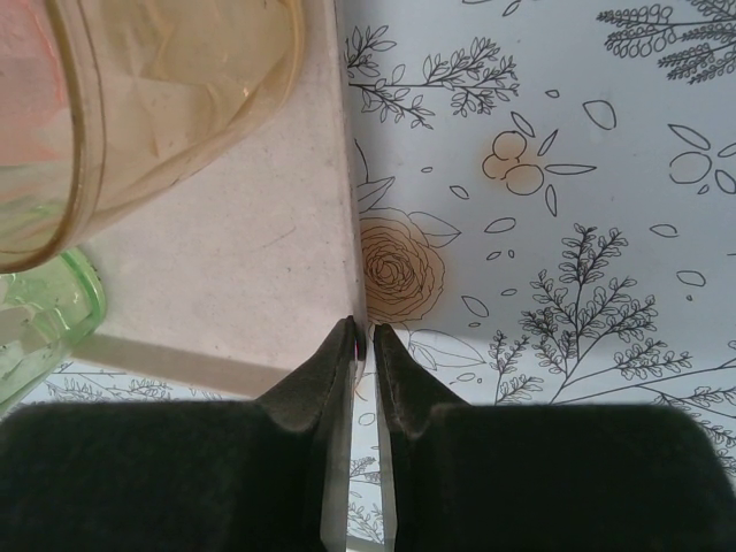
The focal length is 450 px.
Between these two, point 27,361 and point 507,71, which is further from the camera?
point 27,361

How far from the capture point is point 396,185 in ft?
0.429

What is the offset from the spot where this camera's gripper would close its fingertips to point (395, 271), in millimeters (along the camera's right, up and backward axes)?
(10, 20, 5)

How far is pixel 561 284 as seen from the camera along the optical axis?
0.421 ft

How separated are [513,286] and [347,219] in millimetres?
53

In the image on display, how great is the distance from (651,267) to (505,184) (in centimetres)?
4.4

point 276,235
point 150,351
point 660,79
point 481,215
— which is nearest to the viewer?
point 660,79

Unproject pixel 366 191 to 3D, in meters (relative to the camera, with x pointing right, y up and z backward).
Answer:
(-0.001, 0.024, -0.134)

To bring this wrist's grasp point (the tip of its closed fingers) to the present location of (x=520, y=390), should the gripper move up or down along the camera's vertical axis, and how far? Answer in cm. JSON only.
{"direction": "down", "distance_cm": 2.0}

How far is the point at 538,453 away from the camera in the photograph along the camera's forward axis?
0.033 metres

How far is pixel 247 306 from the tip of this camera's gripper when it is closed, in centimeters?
5.0

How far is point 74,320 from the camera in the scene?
184mm

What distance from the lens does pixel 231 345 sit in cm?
18.4

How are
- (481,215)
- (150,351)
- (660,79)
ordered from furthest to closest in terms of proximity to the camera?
(150,351) > (481,215) > (660,79)

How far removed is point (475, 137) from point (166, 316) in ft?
0.476

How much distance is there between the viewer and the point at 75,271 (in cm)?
18.5

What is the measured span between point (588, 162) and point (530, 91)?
0.023m

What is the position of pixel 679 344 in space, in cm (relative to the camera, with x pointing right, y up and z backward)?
(8.6, -2.0, -12.5)

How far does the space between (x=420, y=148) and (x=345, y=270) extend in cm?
4.6

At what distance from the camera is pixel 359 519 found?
215 mm

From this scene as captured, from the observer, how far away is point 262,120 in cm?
12.9

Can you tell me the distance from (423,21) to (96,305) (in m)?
0.173

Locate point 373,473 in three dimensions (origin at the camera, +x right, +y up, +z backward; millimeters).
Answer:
(1, -86, -195)

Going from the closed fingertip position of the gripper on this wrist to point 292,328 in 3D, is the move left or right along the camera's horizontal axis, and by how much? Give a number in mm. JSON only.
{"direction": "left", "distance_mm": 27}

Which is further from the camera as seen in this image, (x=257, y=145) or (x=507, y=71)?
(x=257, y=145)

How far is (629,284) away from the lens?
0.400 feet

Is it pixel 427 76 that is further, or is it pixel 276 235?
pixel 276 235
